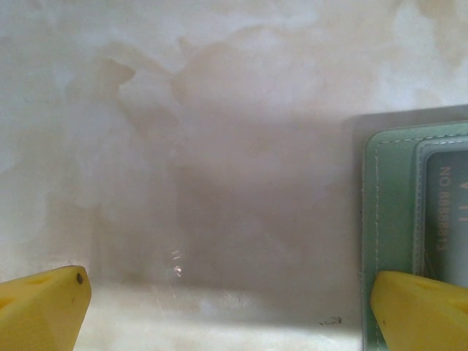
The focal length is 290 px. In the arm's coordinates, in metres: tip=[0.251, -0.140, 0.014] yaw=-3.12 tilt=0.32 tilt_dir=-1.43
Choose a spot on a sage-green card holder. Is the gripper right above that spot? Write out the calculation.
Sage-green card holder: pixel (414, 167)
Where the gripper would land: (232, 275)
Error right in the image ≈ 0.053 m
Error up in the image ≈ 0.039 m
Image right, in the arm's axes = (cos(yaw), sin(yaw)) = (cos(-3.12), sin(-3.12)) = (-1.000, -0.022)
Image up, in the arm's axes = (-sin(yaw), cos(yaw)) = (0.022, -1.000)
Move = error right · image right + error up · image up = 0.053 · (-1.000, -0.022) + 0.039 · (0.022, -1.000) = (-0.052, -0.040) m
Target = tip + move = (0.251, -0.140) + (-0.052, -0.040) = (0.199, -0.180) m
Distance to move = √((-0.052)² + (-0.040)²) = 0.066 m
Lined up (within 0.02 m)? 0.066 ≥ 0.02, so no
